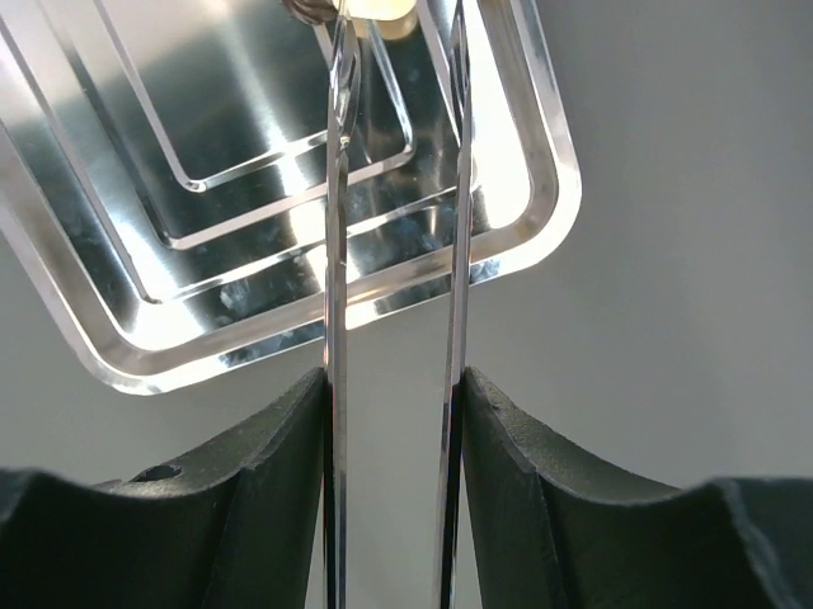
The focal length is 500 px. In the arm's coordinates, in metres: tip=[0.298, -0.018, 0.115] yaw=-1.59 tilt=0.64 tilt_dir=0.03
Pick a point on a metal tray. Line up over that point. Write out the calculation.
Metal tray: pixel (161, 133)
Going straight down, the gripper lands at: (403, 305)
Offset right in the image ≈ -0.113 m
Offset up in the image ≈ 0.079 m
Image right, in the arm's axes = (cos(yaw), sin(yaw)) = (cos(-1.59), sin(-1.59)) = (-0.019, -1.000)
Image up, in the arm's axes = (-sin(yaw), cos(yaw)) = (1.000, -0.019)
Move = offset right · image right + offset up · image up = -0.113 · (-0.019, -1.000) + 0.079 · (1.000, -0.019) = (0.081, 0.111) m
Goal = tip + move = (0.298, -0.018) + (0.081, 0.111) = (0.379, 0.093) m
Length of the move = √(0.081² + 0.111²) = 0.137 m
Lined up before the move (within 0.02 m)? 0.137 ≥ 0.02, so no
